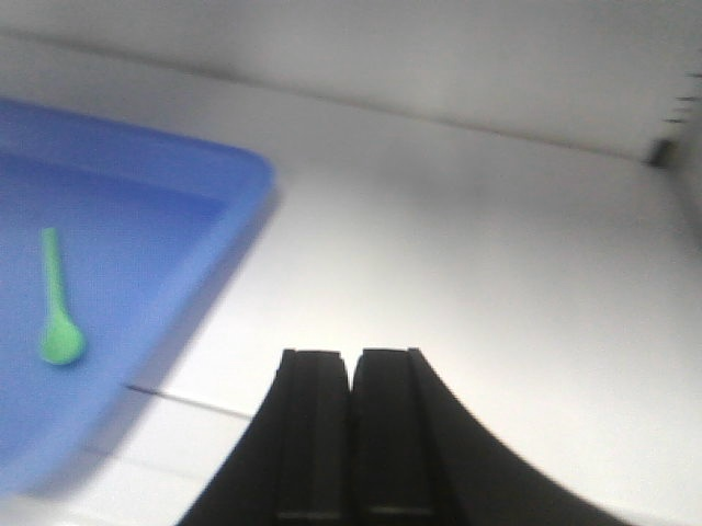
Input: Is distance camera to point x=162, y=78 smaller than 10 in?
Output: No
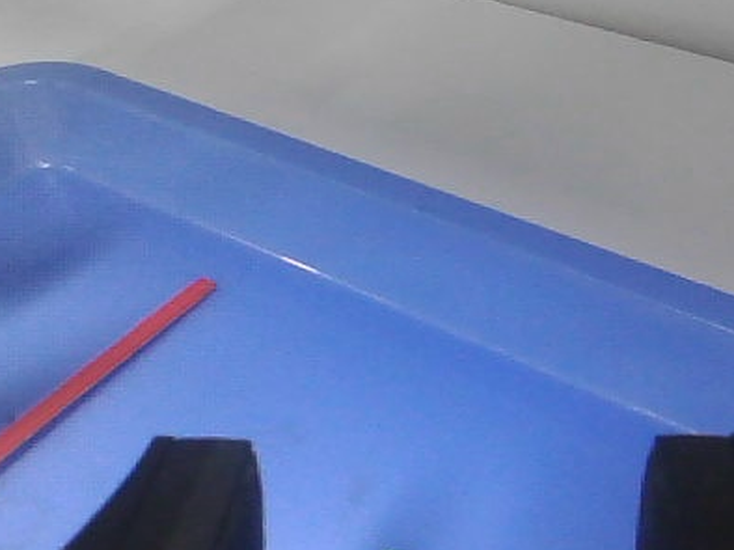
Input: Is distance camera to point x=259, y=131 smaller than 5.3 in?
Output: No
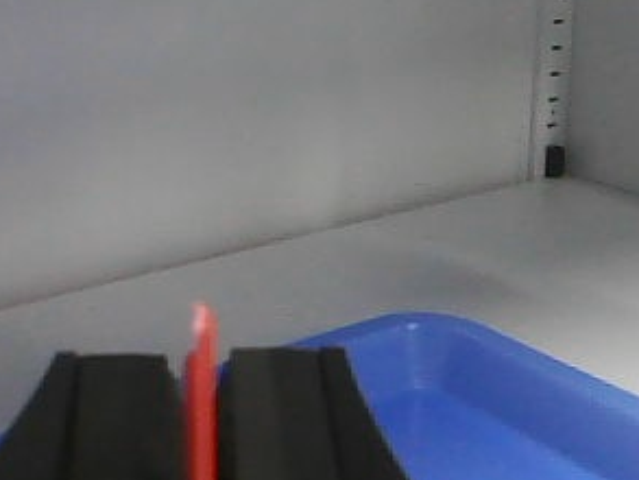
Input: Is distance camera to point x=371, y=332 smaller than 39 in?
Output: Yes
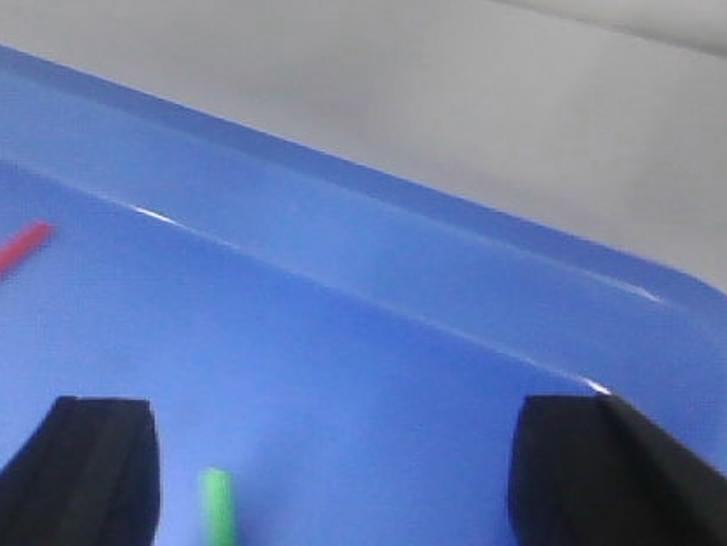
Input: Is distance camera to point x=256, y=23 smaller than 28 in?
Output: Yes
